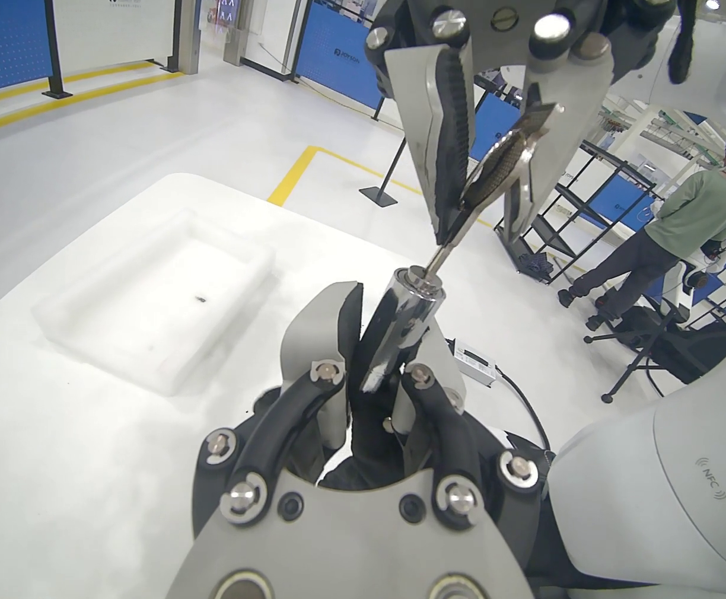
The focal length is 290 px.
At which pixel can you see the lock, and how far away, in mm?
(414, 306), 101 mm

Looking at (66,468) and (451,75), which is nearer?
(451,75)

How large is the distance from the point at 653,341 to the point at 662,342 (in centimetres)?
10.4

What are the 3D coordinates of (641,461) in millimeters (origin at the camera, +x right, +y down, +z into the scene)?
(307, 178, 291)

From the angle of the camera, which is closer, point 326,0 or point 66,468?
point 66,468

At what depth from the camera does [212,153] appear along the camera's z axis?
1.95 m

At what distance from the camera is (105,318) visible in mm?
311

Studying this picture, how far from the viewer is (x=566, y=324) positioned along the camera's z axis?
7.598 ft

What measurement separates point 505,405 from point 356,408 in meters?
1.55

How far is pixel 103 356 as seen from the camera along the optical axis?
11.15 inches

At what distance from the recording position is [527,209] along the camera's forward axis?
0.246ft

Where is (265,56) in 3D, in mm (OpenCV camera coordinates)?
(-1391, -3488, 3926)

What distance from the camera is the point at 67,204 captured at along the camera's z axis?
115.5cm

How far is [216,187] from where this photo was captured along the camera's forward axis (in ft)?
1.93

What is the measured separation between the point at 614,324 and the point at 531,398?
166.8 cm

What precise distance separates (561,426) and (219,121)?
3.28 metres

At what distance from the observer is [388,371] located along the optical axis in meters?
0.10

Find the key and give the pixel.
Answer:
(496, 168)

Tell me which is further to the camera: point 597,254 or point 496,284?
point 597,254
